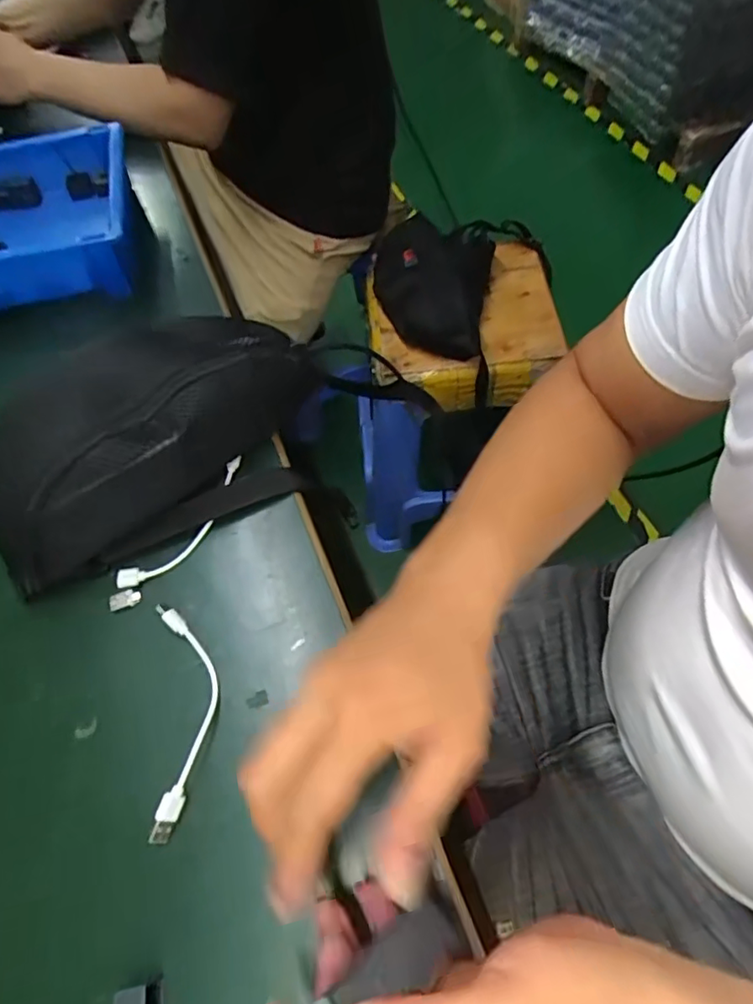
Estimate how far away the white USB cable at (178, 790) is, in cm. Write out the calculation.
Edge pixels: (172, 608), (165, 845)
Actual size ≈ 15.1 cm
Apparent size = √((172 − 165)² + (845 − 608)²) = 237 px
Focal length ≈ 580 px
Depth = focal length × actual size / apparent size = 580 × 15.1 / 237 = 37.0 cm
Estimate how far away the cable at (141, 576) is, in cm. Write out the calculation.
Edge pixels: (115, 585), (241, 462)
Actual size ≈ 13.3 cm
Apparent size = √((241 − 115)² + (585 − 462)²) = 176 px
Depth = focal length × actual size / apparent size = 580 × 13.3 / 176 = 43.8 cm
